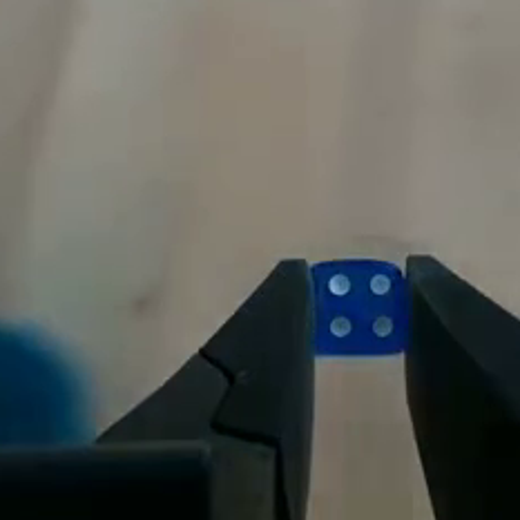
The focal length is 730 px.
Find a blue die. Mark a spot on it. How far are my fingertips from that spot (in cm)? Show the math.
Where the fingertips would meet: at (371, 301), depth ≈ 10.9 cm
Blue die: at (362, 304), depth ≈ 10.3 cm
Ahead = object depth - fingertip depth = 10.3 - 10.9 = -0.6 cm
Right of the fingertips ≈ -0.2 cm
Down from the fingertips ≈ 0.0 cm
Straight-line distance = √(ahead² + right² + down²) = √((-0.6)² + (-0.2)² + 0.0²) = 0.6 cm
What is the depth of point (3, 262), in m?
0.234
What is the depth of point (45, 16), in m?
0.264
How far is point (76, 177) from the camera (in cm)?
24.5
